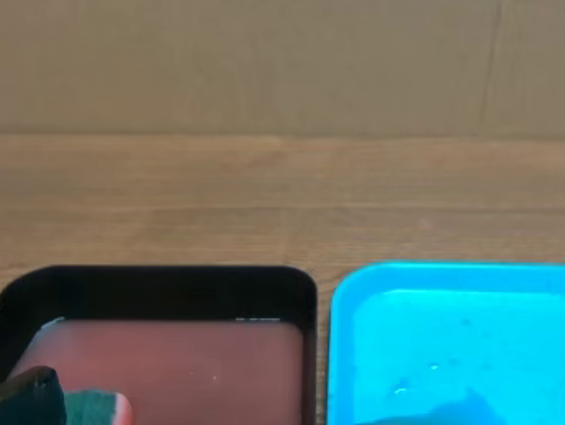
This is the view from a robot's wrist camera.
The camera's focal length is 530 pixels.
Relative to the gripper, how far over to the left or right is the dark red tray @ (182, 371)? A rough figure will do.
left by 8 centimetres
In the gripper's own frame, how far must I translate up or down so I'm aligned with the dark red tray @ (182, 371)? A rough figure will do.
down by 15 centimetres
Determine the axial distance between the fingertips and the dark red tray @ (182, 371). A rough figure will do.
16 centimetres
